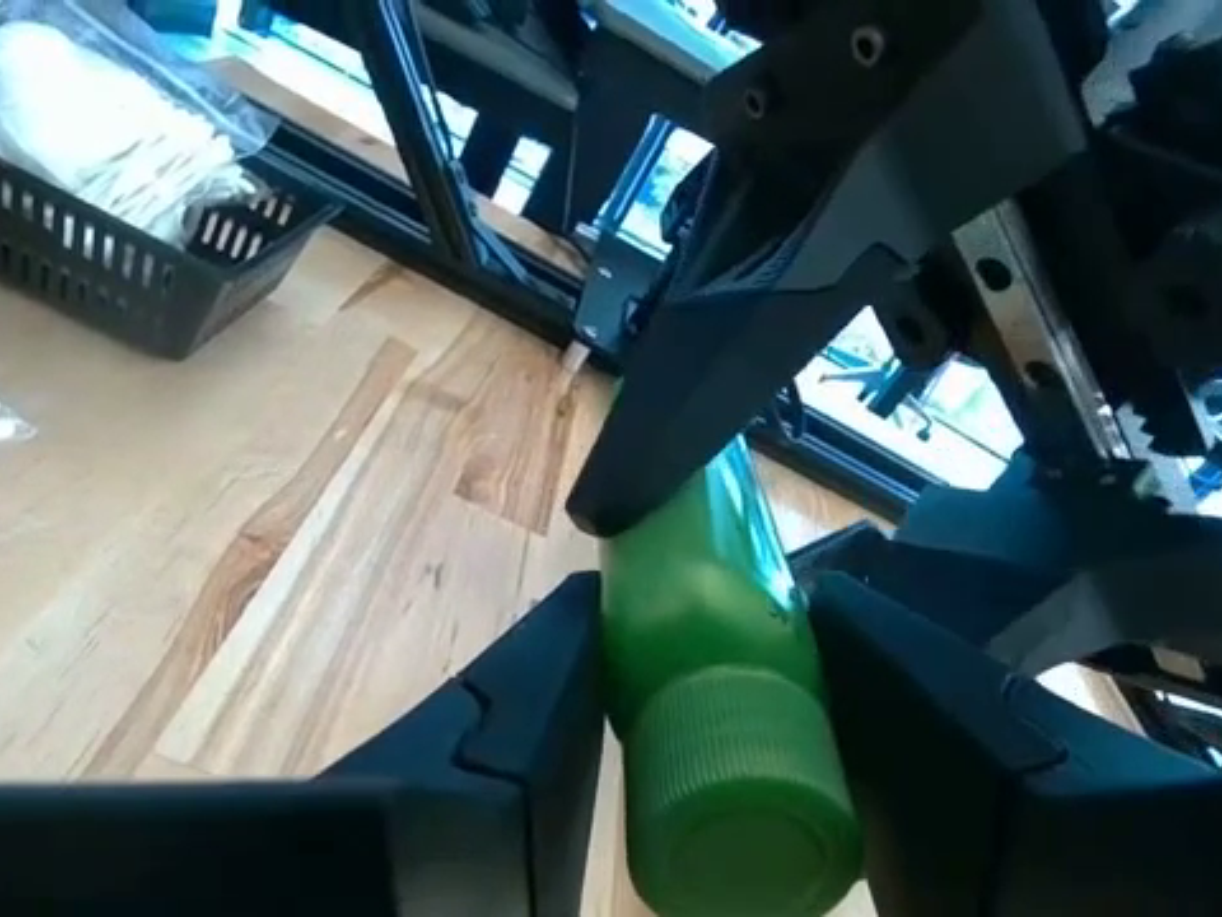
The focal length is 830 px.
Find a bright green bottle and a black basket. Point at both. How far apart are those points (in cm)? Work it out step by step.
Bright green bottle: at (744, 839), depth: about 7.3 cm
Black basket: at (151, 291), depth: about 29.5 cm
Gap in the image plane: about 20.8 cm
Depth gap = 29.5 - 7.3 = 22.2 cm
Total distance = sqrt(gap in the image plane^2 + depth gap^2) = sqrt(20.8^2 + 22.2^2) = 30.4 cm
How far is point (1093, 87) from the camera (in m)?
0.124
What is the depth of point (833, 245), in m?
0.104
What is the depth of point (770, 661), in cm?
8.5
